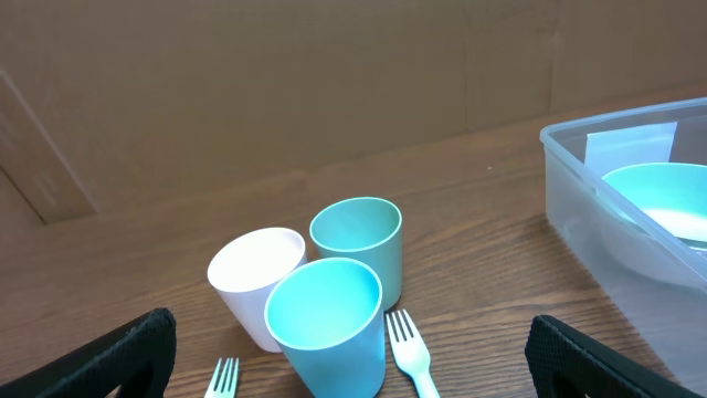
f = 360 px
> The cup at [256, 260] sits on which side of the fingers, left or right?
left
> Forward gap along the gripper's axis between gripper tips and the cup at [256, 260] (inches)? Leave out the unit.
7.0
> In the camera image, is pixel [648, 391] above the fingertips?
no
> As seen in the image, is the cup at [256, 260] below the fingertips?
no
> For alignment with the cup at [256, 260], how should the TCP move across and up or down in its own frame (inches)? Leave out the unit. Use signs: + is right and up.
-3.2, -4.2
